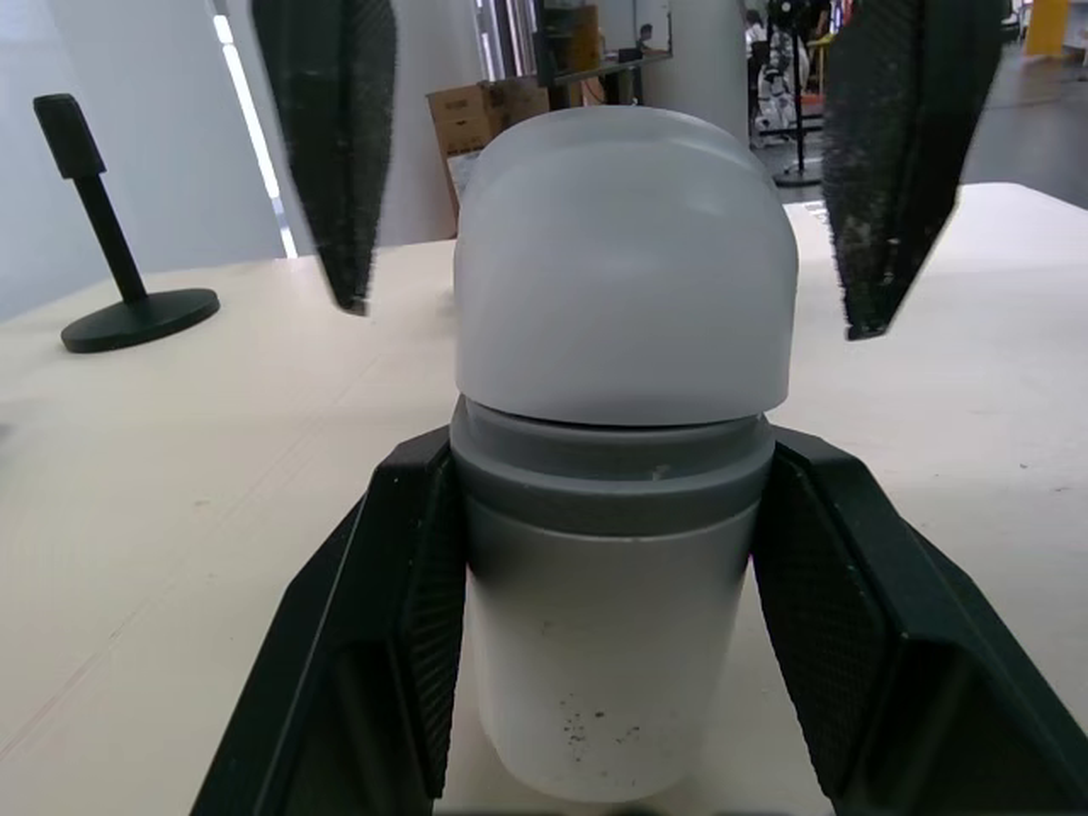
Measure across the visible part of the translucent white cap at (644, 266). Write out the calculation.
Actual size: about 3.9 cm
Edge pixels: (456, 266), (796, 266)
Size in pixels = 796 - 456 = 340 px
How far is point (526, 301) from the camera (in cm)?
7.0
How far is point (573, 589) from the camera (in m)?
0.078
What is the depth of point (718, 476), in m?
0.073
